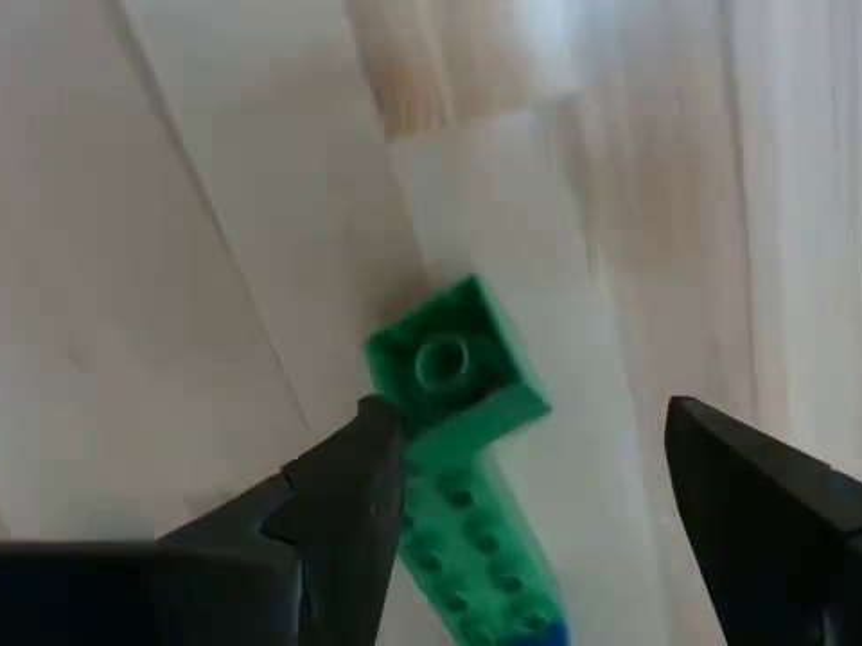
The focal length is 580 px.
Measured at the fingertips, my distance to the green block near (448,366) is 3 cm.
